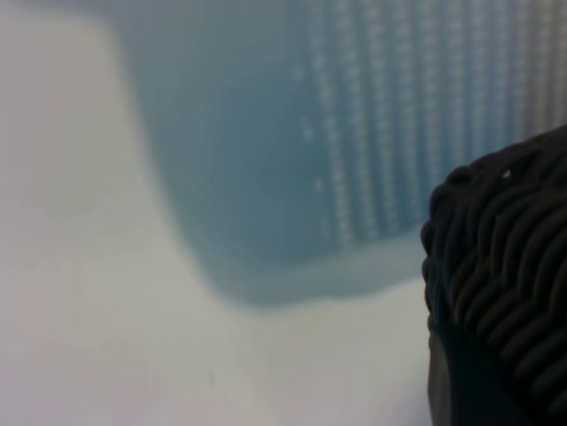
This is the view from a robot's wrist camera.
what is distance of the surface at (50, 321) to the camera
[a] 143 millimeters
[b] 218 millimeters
[a]
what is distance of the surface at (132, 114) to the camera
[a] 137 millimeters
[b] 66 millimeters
[a]
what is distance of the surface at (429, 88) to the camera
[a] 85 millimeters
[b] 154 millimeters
[b]
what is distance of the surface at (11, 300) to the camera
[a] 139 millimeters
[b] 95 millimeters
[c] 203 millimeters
[a]
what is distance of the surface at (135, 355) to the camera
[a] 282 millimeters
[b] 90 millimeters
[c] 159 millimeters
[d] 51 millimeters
[c]
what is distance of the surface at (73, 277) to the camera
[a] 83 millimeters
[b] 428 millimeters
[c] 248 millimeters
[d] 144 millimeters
[d]
